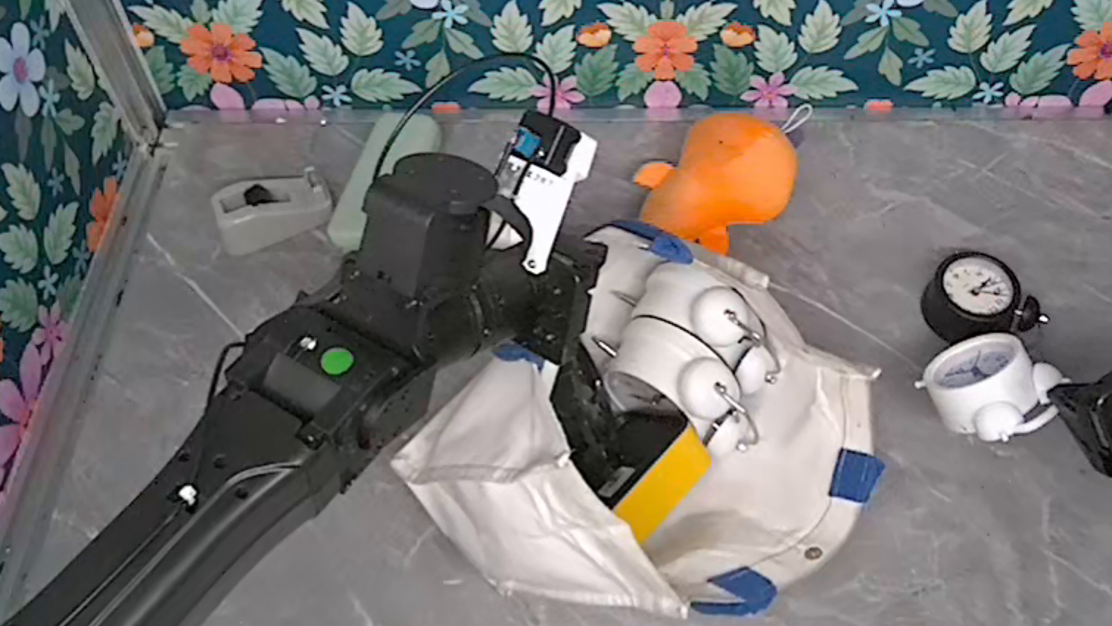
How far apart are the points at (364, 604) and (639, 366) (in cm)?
30.1
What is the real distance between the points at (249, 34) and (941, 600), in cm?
89.4
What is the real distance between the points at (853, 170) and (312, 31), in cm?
61.5
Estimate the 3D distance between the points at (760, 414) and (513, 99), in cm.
50.5
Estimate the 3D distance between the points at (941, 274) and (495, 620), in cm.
52.2
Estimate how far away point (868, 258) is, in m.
1.109
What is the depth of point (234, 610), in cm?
89.0
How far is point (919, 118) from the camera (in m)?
1.257
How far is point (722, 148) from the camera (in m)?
1.088
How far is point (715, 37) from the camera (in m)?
1.190
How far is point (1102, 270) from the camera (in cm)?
109.6
